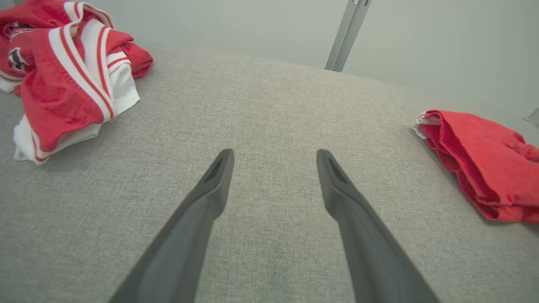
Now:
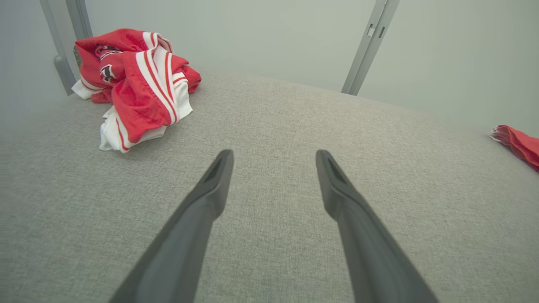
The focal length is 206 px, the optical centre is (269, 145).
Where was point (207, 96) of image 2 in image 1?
[161, 80]
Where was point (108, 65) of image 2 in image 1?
[16, 49]
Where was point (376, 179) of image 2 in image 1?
[361, 174]
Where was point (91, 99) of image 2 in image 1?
[14, 92]
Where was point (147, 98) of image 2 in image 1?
[62, 91]
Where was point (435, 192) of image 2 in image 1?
[427, 184]
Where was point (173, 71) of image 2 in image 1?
[109, 51]
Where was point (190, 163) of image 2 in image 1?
[130, 171]
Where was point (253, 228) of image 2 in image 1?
[209, 253]
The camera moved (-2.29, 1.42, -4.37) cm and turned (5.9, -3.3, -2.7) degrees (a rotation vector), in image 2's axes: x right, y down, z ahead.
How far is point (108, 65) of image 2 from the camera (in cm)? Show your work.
In image 1: (16, 49)
Lens distortion: too large to triangulate
Depth ≈ 22.0 cm
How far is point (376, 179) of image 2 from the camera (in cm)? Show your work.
In image 1: (361, 174)
Lens distortion: small
Without the rotation = (361, 174) rotated by (-5.9, 3.3, 2.7) degrees = (376, 202)
Disparity in y = 202 - 179 = 23 px
Pixels from centre = 202 - 145 = 57 px
Depth = (focal length · move down - pixels from centre · move ahead) / disparity = (206 · 1.42 - 57 · (-4.37)) / 23 = (292.52 - (-249.09)) / 23 = 541.61 / 23 = 23.5 cm
